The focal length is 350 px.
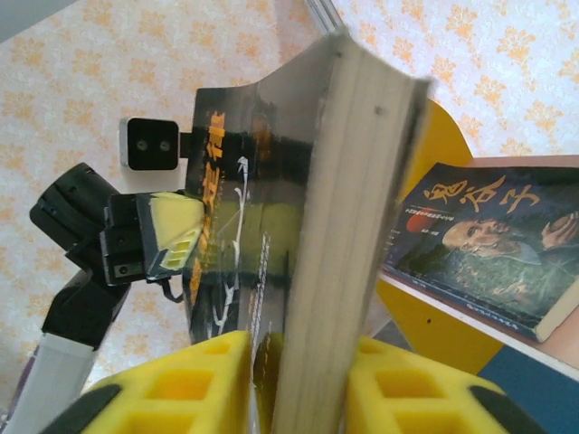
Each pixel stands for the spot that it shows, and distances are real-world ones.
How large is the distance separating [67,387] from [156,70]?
0.568 metres

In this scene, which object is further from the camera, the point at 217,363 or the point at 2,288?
the point at 2,288

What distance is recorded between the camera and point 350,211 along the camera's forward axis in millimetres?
62

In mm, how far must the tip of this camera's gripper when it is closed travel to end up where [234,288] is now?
47

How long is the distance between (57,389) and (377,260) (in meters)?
0.426

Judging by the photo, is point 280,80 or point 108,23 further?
point 108,23

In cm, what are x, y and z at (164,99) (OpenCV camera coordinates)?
(-25.7, -22.8, 70.2)

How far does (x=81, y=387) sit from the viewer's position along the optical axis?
14.48 inches

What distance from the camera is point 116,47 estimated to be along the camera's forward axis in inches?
26.09

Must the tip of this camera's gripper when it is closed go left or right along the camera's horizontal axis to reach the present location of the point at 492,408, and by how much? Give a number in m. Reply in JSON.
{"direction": "right", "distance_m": 0.032}

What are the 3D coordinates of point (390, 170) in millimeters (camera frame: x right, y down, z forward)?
(17, -8, 61)

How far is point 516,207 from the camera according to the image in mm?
290

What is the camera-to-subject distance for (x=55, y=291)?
68.2 cm

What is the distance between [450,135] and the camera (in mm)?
417

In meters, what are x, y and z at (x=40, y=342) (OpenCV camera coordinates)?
(-0.249, 0.126, 0.345)

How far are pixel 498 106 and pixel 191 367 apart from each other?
0.676 metres

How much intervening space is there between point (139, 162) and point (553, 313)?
300 millimetres

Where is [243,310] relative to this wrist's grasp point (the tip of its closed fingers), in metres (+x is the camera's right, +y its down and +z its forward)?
(-0.016, -0.004, 0.021)

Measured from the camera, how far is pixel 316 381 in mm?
68

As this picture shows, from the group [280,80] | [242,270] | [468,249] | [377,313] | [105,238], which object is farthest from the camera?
[377,313]

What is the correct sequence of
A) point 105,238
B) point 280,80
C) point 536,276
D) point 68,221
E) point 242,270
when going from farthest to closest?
point 68,221 → point 105,238 → point 536,276 → point 242,270 → point 280,80

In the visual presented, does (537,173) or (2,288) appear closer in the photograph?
(537,173)

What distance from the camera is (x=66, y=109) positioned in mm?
650

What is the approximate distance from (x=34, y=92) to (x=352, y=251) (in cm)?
77.4

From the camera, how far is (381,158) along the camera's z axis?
6.0cm

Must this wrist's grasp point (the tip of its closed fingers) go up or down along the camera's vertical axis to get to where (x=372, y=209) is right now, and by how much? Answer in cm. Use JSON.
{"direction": "up", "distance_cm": 3.6}

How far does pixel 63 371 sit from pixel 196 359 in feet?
1.238
